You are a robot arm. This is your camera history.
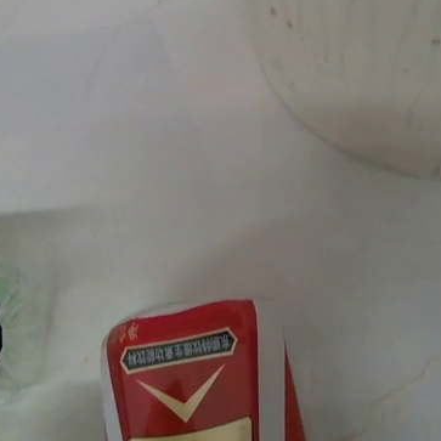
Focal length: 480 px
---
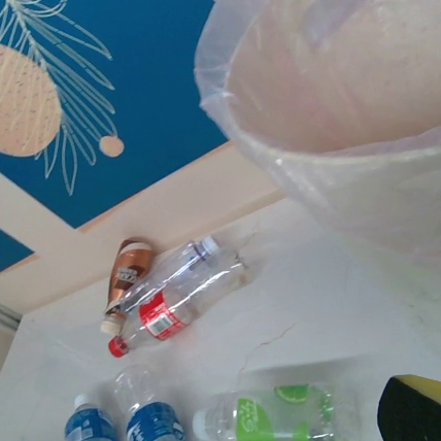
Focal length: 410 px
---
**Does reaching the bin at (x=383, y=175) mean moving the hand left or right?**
right

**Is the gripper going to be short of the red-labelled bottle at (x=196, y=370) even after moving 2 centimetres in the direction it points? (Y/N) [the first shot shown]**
Y

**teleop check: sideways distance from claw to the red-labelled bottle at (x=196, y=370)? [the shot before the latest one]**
left by 1.0 centimetres

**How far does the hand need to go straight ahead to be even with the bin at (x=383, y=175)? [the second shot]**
about 6.9 centimetres

